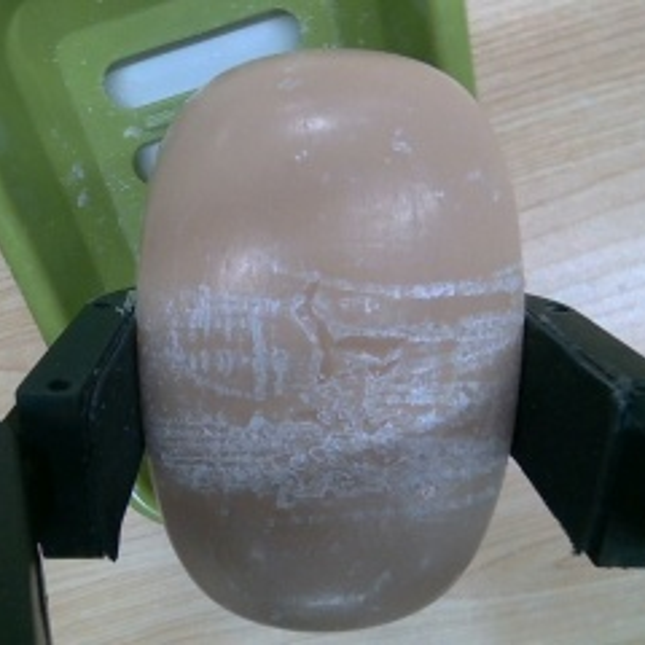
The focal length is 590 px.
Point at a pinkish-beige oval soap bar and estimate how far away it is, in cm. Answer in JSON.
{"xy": [331, 286], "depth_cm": 6.7}
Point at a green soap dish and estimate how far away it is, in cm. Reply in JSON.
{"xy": [55, 79], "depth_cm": 12.2}
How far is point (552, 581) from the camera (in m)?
0.196
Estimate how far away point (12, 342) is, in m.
0.159
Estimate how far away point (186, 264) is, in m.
0.070
